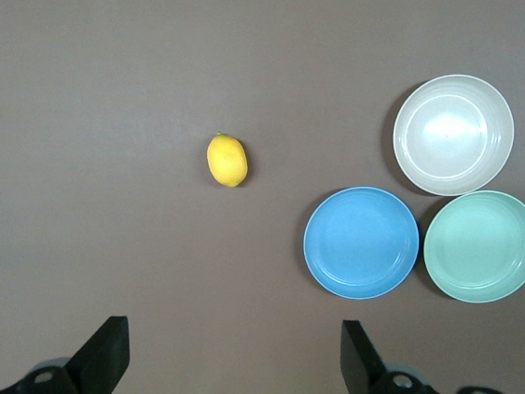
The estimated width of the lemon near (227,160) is 2.4 inches.
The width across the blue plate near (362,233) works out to 7.7 inches.
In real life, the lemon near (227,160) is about 3.6 inches long.
